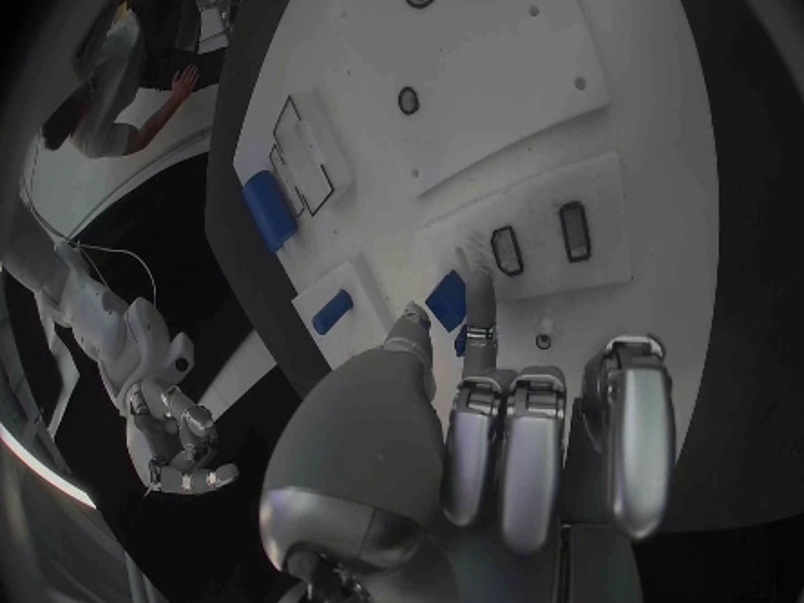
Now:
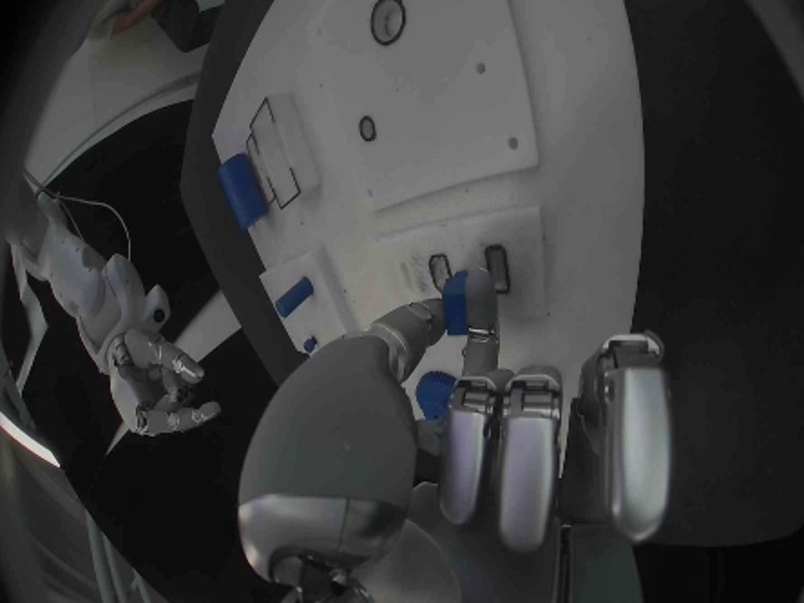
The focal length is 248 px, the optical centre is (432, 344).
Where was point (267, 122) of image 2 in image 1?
[291, 123]
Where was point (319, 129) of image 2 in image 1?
[350, 119]
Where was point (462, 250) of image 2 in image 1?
[531, 217]
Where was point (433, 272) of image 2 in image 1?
[496, 251]
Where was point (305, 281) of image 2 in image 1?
[342, 294]
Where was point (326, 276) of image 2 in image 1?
[366, 284]
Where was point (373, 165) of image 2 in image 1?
[418, 139]
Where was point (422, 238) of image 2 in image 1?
[481, 212]
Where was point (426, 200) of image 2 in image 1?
[482, 169]
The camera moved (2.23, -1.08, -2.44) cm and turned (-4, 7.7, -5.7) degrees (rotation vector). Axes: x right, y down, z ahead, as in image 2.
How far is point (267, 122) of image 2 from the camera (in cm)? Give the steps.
Same point in image 1: (291, 123)
Lens distortion: too large to triangulate
Depth by eye ≈ 14.3 cm
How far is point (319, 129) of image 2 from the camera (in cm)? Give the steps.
Same point in image 1: (350, 119)
Lens distortion: too large to triangulate
Depth by eye ≈ 14.3 cm
